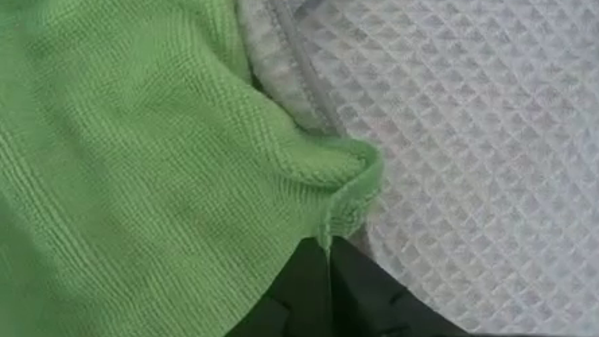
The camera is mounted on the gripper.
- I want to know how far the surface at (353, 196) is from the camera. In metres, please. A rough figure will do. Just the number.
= 0.12
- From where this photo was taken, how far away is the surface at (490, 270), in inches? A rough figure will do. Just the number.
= 6
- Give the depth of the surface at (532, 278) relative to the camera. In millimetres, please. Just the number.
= 162
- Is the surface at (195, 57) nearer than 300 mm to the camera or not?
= Yes
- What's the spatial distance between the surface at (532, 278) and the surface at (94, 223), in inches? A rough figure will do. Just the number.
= 6
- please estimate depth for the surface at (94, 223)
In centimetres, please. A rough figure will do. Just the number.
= 14
